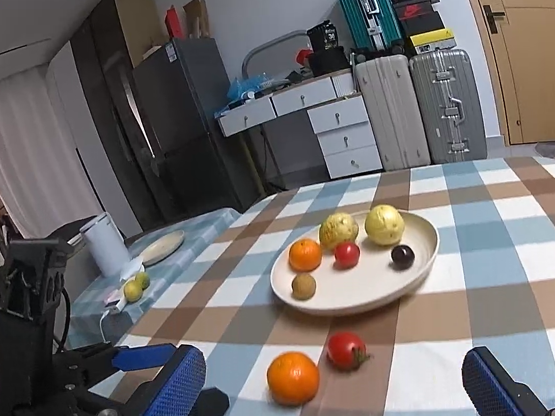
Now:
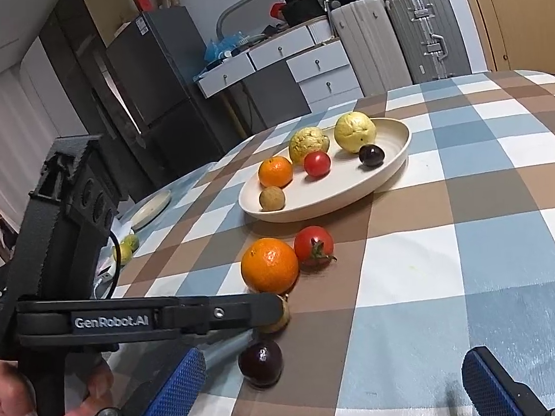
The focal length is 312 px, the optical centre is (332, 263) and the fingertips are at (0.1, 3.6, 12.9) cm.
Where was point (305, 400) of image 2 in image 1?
out of view
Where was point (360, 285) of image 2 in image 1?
[388, 390]
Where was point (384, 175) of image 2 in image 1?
[414, 282]
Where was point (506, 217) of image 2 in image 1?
[517, 335]
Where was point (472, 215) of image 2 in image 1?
[487, 330]
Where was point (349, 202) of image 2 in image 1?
[379, 305]
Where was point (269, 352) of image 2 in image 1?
out of view
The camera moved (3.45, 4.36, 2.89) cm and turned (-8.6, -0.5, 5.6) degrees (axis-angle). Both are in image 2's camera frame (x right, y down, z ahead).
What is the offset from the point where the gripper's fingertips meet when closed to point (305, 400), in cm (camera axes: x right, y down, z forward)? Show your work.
In image 1: out of view, so can't triangulate
Depth by eye ≈ 15.7 cm
Right of the camera ≈ -1.5 cm
Down from the camera ≈ 7.4 cm
From the fingertips = (right, down, depth) - fingertips = (-1.5, 7.4, 15.7) - (0.1, 3.6, 12.9) = (-1.6, 3.8, 2.8) cm
Between the fingers? no
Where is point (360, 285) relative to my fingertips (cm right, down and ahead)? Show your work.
In image 1: (388, 390)
Lens distortion: too large to triangulate
Depth by eye ≈ 20.4 cm
Right of the camera = (x - centre x) · depth / focal length = (360 - 332) · 20.4 / 312 = 1.8 cm
Down from the camera = (y - centre y) · depth / focal length = (285 - 263) · 20.4 / 312 = 1.4 cm
From the fingertips = (right, down, depth) - fingertips = (1.8, 1.4, 20.4) - (0.1, 3.6, 12.9) = (1.7, -2.2, 7.5) cm
Between the fingers? no
